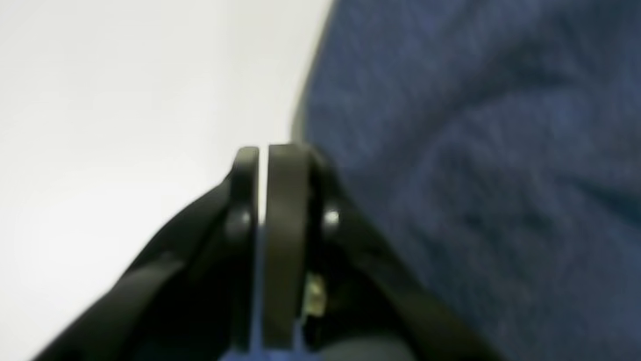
In camera coordinates, the point at (44, 148) has a depth of 177 mm.
In camera coordinates, the point at (211, 25) has a depth of 194 mm.
In camera coordinates, the point at (345, 159) has a depth of 173 mm.
In camera coordinates, the point at (139, 29) has a depth of 190 mm.
In camera coordinates, the point at (594, 170) has a depth of 187 mm.
